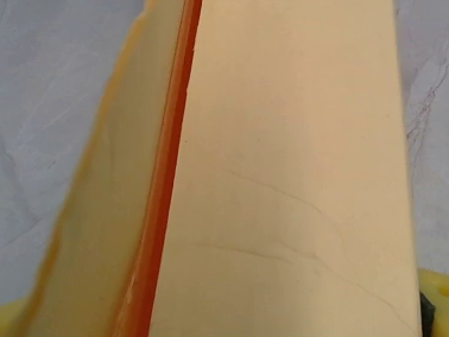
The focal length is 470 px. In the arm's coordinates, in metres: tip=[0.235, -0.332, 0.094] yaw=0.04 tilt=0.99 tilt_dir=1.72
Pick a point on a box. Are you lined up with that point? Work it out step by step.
Box: pixel (297, 128)
Where the gripper would land if lowered vertically: (270, 292)
Offset right in the image ≈ 0.010 m
Offset up in the image ≈ 0.024 m
Image right, in the arm's axes = (cos(yaw), sin(yaw)) = (cos(0.04), sin(0.04)) = (0.999, 0.040)
Image up, in the arm's axes = (-sin(yaw), cos(yaw)) = (-0.040, 0.999)
Move = offset right × image right + offset up × image up = 0.010 × (0.999, 0.040) + 0.024 × (-0.040, 0.999) = (0.009, 0.024) m
New position = tip + move = (0.235, -0.332) + (0.009, 0.024) = (0.244, -0.308) m
Distance to move = √(0.009² + 0.024²) = 0.026 m
Lined up (within 0.02 m)? 0.026 ≥ 0.02, so no
